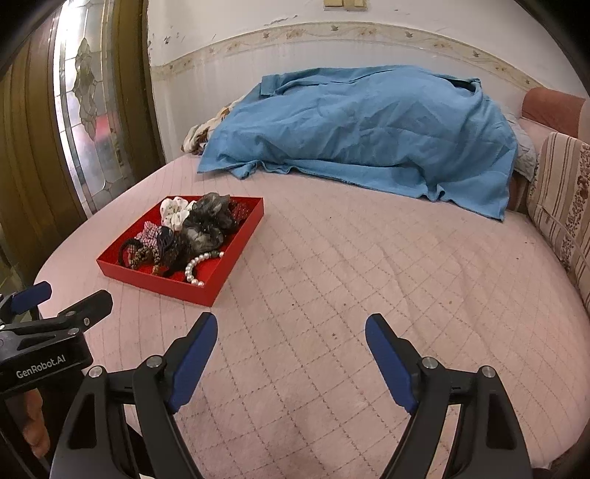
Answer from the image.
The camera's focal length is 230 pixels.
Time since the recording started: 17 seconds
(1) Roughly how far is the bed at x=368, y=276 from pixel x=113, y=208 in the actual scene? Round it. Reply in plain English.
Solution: Pixel x=113, y=208 lies at a distance from the bed at x=368, y=276 of about 29 inches.
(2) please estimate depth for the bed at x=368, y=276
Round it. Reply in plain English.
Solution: Relative to the camera, the bed at x=368, y=276 sits at a depth of 12 inches.
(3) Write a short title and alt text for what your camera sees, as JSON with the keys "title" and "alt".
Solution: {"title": "Red Tray on a Quilted Surface", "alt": "A red tray of hair accessories sits on a pale pink quilted surface, with a blue cloth heaped behind it and black robot grippers in the foreground."}
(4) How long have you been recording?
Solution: I have been recording for 17 seconds.
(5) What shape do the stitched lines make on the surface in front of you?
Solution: A grid of diamonds
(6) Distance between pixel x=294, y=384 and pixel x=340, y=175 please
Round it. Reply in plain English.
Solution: From pixel x=294, y=384 to pixel x=340, y=175 it is 21 inches.
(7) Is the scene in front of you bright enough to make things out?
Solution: Yes, the scene is well lit and most things are easy to make out.
